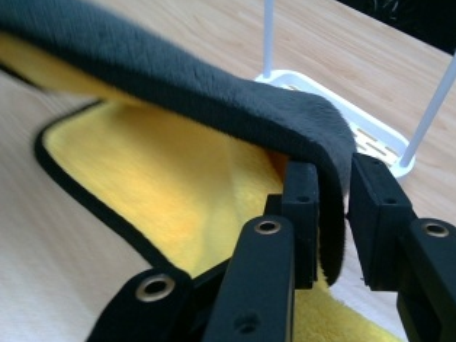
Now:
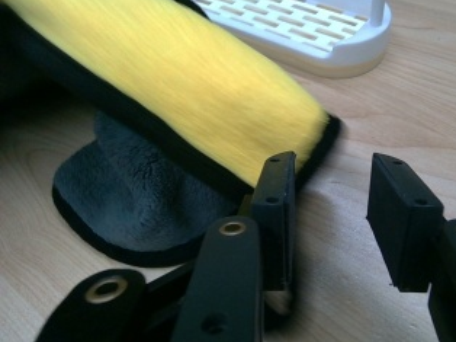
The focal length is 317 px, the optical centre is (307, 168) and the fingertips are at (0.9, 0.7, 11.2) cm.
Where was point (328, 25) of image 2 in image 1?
[365, 150]
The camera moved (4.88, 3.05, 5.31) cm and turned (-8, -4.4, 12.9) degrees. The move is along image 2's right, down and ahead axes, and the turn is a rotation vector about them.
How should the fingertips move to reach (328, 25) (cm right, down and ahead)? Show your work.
Match in image 1: (365, 150)
Lens distortion: small
With the camera's turn undone = (365, 150) rotated by (8, 4.4, -12.9) degrees = (381, 89)
Parallax in y = 89 − 25 = 64 px
Pixels from centre = 89 − 168 = -79 px
Depth = (focal length × move down − pixels from centre × move ahead) / parallax = (317 × 3.05 − (-79) × 5.31) / 64 = (966.85 − (-419.49)) / 64 = 1386.34 / 64 = 21.7 cm
Right of the camera = (x − centre x) × depth / focal length = (328 − 307) × 21.7 / 317 = 1.4 cm
Down from the camera = (y − centre y) × depth / focal length = (25 − 168) × 21.7 / 317 = -9.8 cm
From the fingertips = (right, down, depth) − fingertips = (1.4, -9.8, 21.7) − (0.9, 0.7, 11.2) = (0.5, -10.5, 10.5) cm
Between the fingers? no
